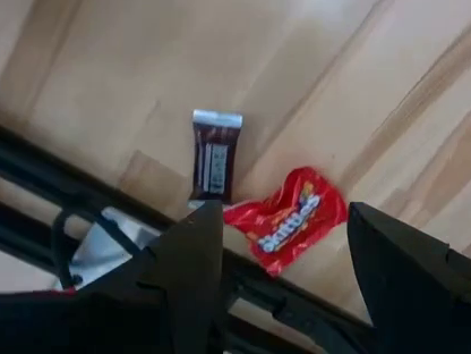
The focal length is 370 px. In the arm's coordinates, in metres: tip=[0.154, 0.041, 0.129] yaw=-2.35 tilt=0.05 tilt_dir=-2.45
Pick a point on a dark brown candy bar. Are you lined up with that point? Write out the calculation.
Dark brown candy bar: pixel (216, 126)
Going straight down, the gripper lands at: (259, 108)
Offset right in the image ~ -0.028 m
Offset up in the image ~ -0.009 m
Image right, in the arm's axes = (cos(yaw), sin(yaw)) = (cos(-2.35), sin(-2.35)) = (-0.703, -0.711)
Image up, in the arm's axes = (-sin(yaw), cos(yaw)) = (0.711, -0.703)
Move = offset right * image right + offset up * image up = -0.028 * (-0.703, -0.711) + (-0.009) * (0.711, -0.703) = (0.013, 0.026) m
New position = tip + move = (0.154, 0.041) + (0.013, 0.026) = (0.167, 0.067) m
Length of the move = sqrt(0.013**2 + 0.026**2) = 0.029 m
Lined up (within 0.02 m)? 0.029 >= 0.02, so no
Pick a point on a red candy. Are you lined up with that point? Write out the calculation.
Red candy: pixel (284, 222)
Going straight down, the gripper lands at: (259, 108)
Offset right in the image ~ 0.016 m
Offset up in the image ~ -0.077 m
Image right, in the arm's axes = (cos(yaw), sin(yaw)) = (cos(-2.35), sin(-2.35)) = (-0.703, -0.711)
Image up, in the arm's axes = (-sin(yaw), cos(yaw)) = (0.711, -0.703)
Move = offset right * image right + offset up * image up = 0.016 * (-0.703, -0.711) + (-0.077) * (0.711, -0.703) = (-0.066, 0.043) m
New position = tip + move = (0.154, 0.041) + (-0.066, 0.043) = (0.088, 0.084) m
Length of the move = sqrt((-0.066)**2 + 0.043**2) = 0.079 m
Lined up (within 0.02 m)? 0.079 >= 0.02, so no
